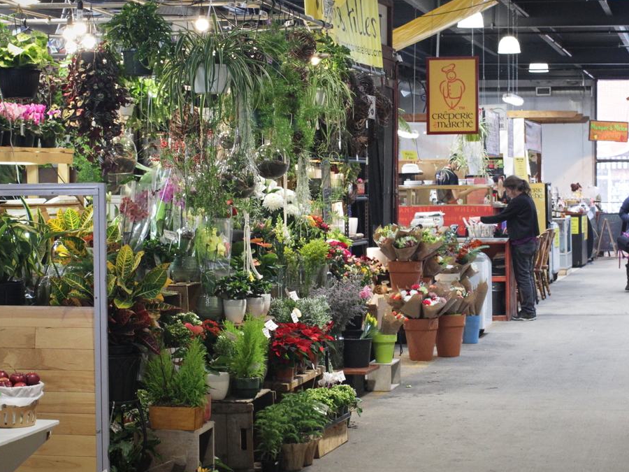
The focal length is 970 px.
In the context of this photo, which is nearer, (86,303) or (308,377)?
(86,303)

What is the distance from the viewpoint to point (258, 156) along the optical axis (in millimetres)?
5852

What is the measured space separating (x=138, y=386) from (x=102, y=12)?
3698 mm

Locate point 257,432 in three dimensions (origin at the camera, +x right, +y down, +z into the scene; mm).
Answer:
(-292, 1015, 5109)

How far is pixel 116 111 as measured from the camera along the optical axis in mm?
5186

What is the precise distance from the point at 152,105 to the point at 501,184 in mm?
10674

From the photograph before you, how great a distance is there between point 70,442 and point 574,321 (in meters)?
7.84

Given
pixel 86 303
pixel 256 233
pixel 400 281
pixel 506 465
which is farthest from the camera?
pixel 400 281

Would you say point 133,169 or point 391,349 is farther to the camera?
point 391,349

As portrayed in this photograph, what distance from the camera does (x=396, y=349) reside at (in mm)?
9077

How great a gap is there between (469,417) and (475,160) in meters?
11.1

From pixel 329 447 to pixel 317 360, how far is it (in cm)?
66

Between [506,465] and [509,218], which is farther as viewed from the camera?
[509,218]

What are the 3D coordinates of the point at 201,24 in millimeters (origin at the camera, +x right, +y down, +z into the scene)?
(-702, -1319, 6074)

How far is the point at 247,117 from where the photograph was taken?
16.9 feet

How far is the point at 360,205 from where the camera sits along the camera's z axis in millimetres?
9696

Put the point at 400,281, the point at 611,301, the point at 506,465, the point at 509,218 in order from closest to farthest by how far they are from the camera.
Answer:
the point at 506,465
the point at 400,281
the point at 509,218
the point at 611,301

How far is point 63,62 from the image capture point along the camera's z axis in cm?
628

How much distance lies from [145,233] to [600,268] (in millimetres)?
14856

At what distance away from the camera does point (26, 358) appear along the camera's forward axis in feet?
13.4

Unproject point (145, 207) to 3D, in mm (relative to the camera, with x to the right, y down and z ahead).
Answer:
(-872, -149, 5085)

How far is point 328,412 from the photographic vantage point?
18.2ft

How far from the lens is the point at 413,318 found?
8.44 meters
